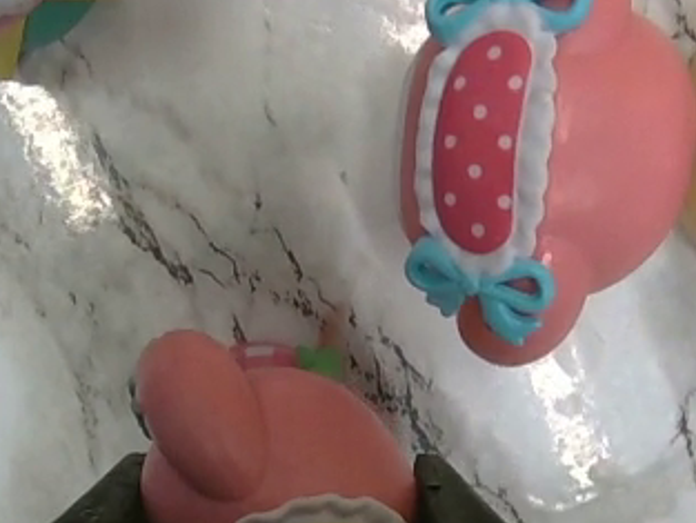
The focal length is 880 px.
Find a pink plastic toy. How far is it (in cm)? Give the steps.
Location: (552, 119)
Endpoints: (413, 247), (648, 22)
Size in the image = sqrt((648 - 413)^2 + (247 - 22)^2) = 325 px
True size ≈ 4.0 cm
Depth = focal length * true size / size in the image = 880 * 4.0 / 325 = 10.8 cm
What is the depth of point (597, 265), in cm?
11.1
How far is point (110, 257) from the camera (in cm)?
15.8
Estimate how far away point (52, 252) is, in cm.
15.8
